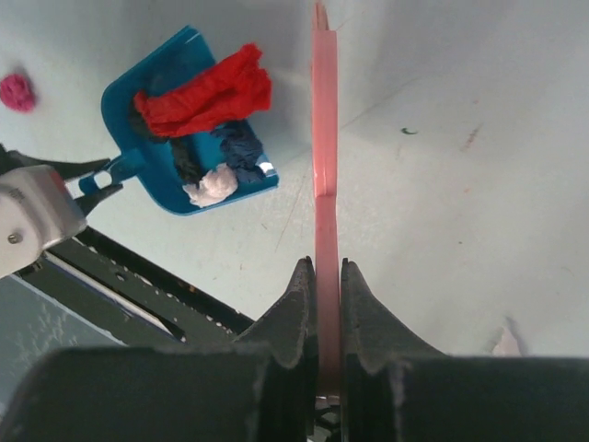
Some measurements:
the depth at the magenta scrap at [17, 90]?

42.6 centimeters

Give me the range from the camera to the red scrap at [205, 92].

27.8 centimeters

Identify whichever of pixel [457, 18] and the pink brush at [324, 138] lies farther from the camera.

pixel [457, 18]

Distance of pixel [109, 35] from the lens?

37.1 centimeters

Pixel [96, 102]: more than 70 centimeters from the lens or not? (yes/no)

no

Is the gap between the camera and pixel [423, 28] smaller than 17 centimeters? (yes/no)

no

